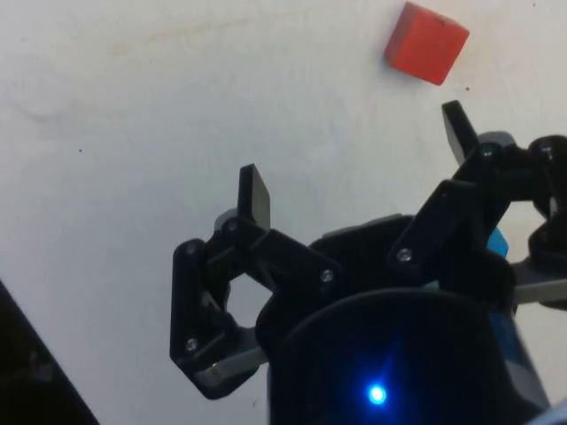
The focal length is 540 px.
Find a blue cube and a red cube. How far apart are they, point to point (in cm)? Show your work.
Blue cube: pixel (499, 241), depth ≈ 55.1 cm
Red cube: pixel (426, 42), depth ≈ 44.5 cm
Gap across the image ≈ 19.5 cm
Depth gap = 55.1 - 44.5 = 10.6 cm
Distance = √(gap across the image² + depth gap²) = √(19.5² + 10.6²) = 22.2 cm
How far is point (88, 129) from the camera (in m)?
0.546
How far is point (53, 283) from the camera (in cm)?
64.3
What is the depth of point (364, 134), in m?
0.540
